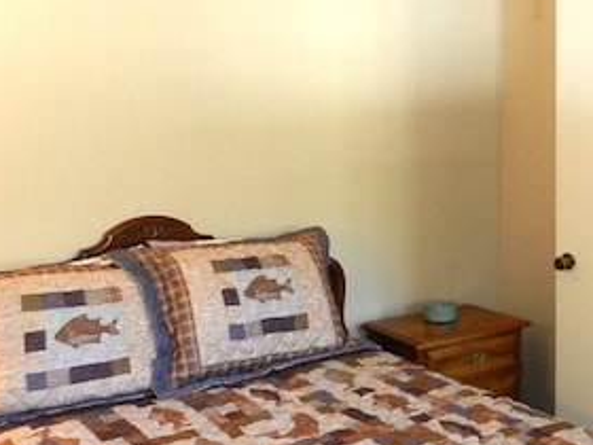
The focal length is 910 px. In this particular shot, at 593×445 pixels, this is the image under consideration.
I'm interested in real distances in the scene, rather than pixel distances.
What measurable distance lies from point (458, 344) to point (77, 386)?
1.37m

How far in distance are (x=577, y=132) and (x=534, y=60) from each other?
0.51 m

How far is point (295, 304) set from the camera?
9.18 ft

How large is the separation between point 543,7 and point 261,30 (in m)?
1.14

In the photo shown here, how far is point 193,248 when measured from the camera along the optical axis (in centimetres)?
287

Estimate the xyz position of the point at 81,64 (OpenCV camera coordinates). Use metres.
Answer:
(-0.66, -0.49, 2.92)

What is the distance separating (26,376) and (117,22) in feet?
3.75

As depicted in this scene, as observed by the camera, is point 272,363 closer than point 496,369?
Yes

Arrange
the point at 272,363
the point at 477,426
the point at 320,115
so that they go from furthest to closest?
1. the point at 320,115
2. the point at 272,363
3. the point at 477,426

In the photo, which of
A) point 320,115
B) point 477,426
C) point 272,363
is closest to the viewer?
point 477,426

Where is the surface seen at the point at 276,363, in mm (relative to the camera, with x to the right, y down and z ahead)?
(-52, 412, 2746)

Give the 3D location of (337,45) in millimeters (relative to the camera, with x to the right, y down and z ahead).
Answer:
(153, -652, 3339)

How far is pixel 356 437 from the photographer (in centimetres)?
224

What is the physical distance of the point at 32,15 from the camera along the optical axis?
9.31 ft

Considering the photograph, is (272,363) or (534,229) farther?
(534,229)

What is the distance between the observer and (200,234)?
124 inches

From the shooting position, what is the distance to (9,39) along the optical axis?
2.82 meters

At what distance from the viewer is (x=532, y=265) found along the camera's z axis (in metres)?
3.69

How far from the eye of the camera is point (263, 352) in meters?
2.72

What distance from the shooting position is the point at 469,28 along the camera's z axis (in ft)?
11.8

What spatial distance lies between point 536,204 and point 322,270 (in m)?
1.12

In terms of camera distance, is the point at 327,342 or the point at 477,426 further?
the point at 327,342

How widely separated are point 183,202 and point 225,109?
13.7 inches
